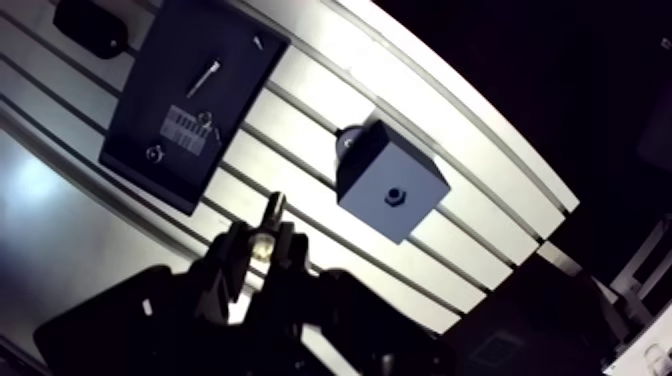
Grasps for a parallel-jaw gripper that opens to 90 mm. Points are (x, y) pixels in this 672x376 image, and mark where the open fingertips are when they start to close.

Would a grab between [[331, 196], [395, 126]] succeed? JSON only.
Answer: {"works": true}

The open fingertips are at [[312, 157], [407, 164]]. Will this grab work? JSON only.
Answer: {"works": false, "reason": "finger_hits_object"}

